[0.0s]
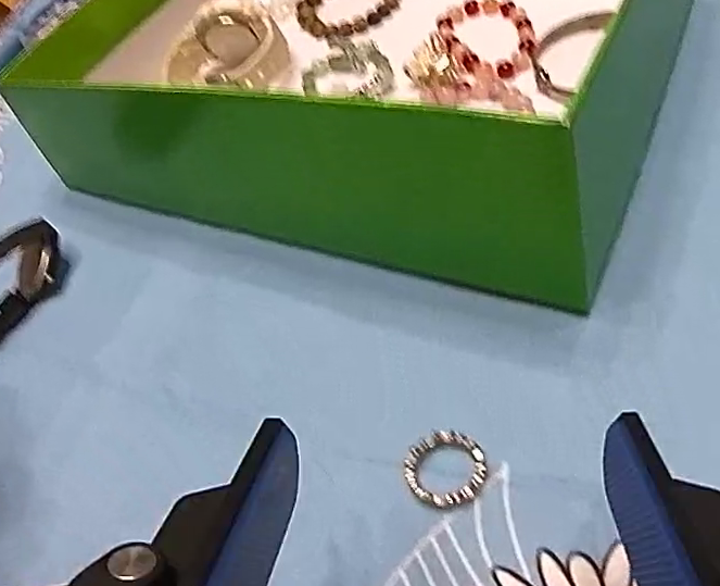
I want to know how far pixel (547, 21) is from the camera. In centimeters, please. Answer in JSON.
{"result_cm": 28.8}
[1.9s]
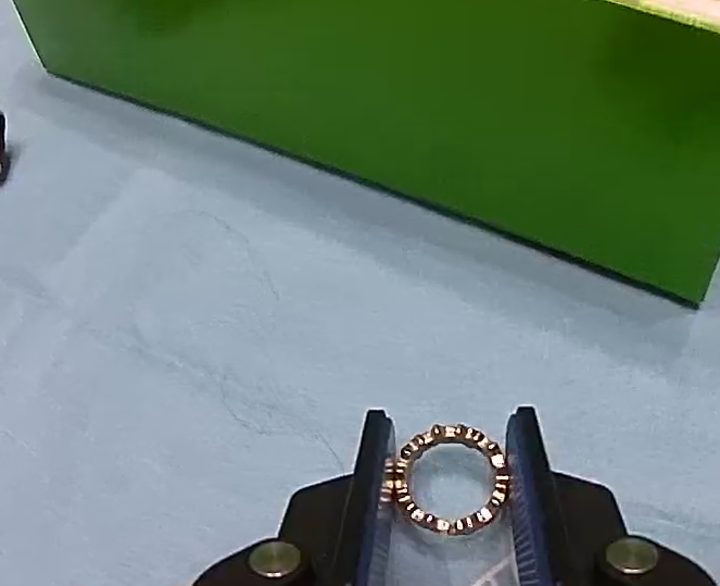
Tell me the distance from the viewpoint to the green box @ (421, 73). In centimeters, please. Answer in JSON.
{"result_cm": 14.1}
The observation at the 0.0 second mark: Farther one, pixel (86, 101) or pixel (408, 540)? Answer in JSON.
{"result": "pixel (86, 101)"}
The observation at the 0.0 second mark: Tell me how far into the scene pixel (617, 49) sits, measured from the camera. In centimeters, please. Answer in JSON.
{"result_cm": 15.9}
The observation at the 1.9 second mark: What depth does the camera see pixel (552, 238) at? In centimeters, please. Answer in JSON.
{"result_cm": 15.8}
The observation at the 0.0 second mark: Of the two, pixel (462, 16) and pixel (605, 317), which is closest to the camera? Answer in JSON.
{"result": "pixel (605, 317)"}
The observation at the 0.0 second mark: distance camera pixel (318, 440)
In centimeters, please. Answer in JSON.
{"result_cm": 19.7}
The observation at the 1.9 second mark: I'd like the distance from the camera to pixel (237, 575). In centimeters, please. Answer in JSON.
{"result_cm": 7.9}
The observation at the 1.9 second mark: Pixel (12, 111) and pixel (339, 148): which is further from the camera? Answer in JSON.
{"result": "pixel (12, 111)"}
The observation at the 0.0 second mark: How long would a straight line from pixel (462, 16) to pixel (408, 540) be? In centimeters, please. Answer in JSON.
{"result_cm": 24.9}
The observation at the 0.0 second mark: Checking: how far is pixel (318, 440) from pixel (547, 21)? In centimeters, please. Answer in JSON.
{"result_cm": 21.8}
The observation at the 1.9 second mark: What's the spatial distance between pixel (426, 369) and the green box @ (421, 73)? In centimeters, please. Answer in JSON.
{"result_cm": 6.6}
